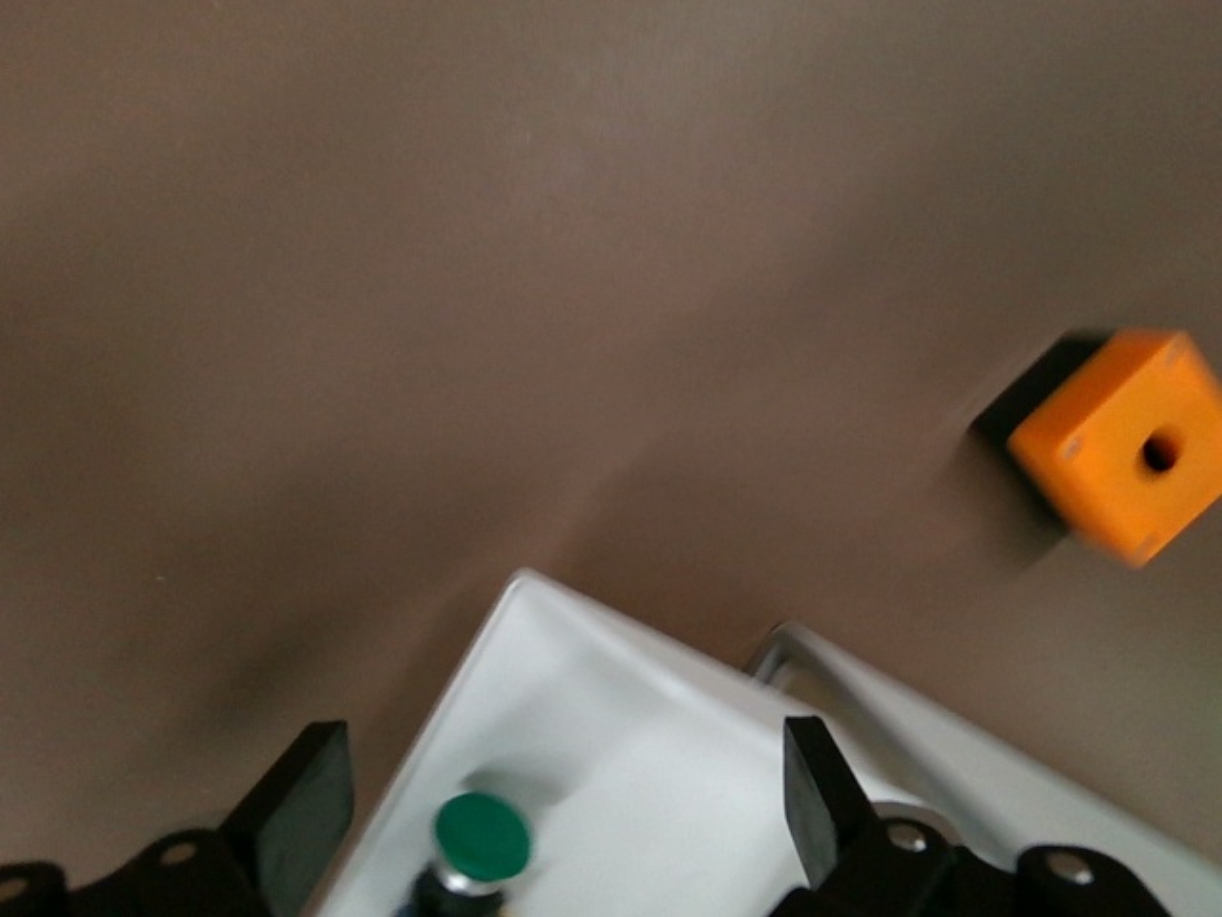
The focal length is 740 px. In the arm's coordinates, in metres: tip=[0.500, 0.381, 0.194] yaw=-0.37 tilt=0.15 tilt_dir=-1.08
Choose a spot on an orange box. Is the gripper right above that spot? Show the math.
Orange box: pixel (1121, 447)
Going straight down, the gripper lands at: (542, 503)
Gap right in the image ≈ 0.254 m
Gap up in the image ≈ 0.029 m
Image right, in the arm's axes = (cos(yaw), sin(yaw)) = (cos(-0.37), sin(-0.37)) = (0.932, -0.362)
Image up, in the arm's axes = (-sin(yaw), cos(yaw)) = (0.362, 0.932)
Move = gap right * image right + gap up * image up = 0.254 * (0.932, -0.362) + 0.029 * (0.362, 0.932) = (0.247, -0.065) m
Target = tip + move = (0.500, 0.381) + (0.247, -0.065) = (0.747, 0.316) m
Length of the move = sqrt(0.247^2 + (-0.065)^2) = 0.255 m
Lined up (within 0.02 m)? 0.255 >= 0.02, so no
